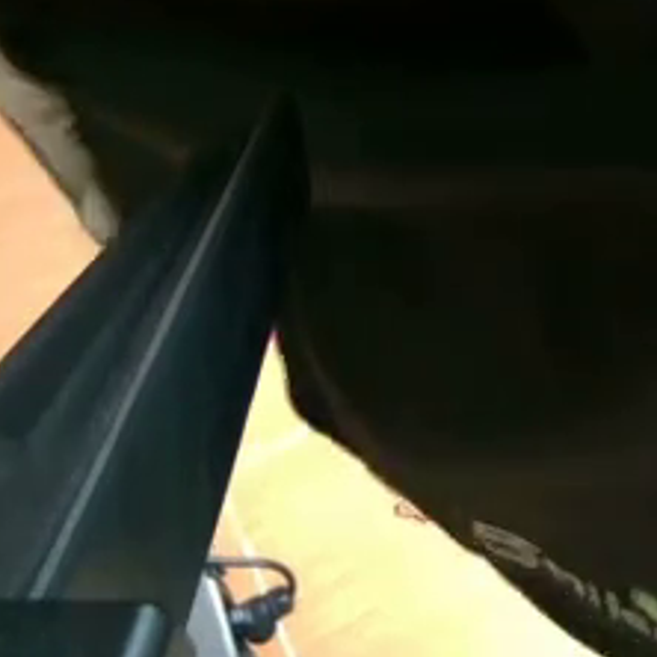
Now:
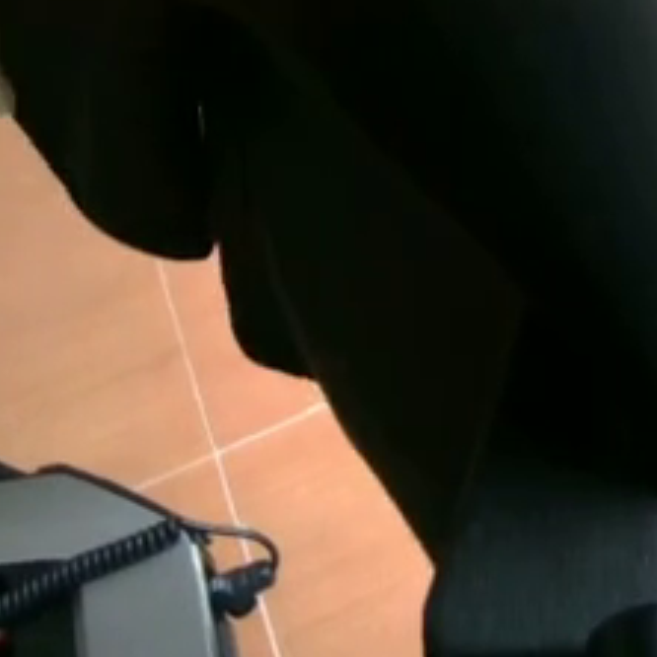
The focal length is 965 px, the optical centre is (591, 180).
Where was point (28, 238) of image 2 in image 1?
out of view
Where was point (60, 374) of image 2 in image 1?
hidden
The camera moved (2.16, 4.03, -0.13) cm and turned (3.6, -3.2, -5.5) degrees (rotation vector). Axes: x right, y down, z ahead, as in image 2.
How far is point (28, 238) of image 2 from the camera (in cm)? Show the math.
In image 1: out of view, so can't triangulate
Estimated depth ~ 114.4 cm
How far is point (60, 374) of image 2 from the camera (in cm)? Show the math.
In image 1: hidden, so can't triangulate
Estimated depth ~ 104.7 cm
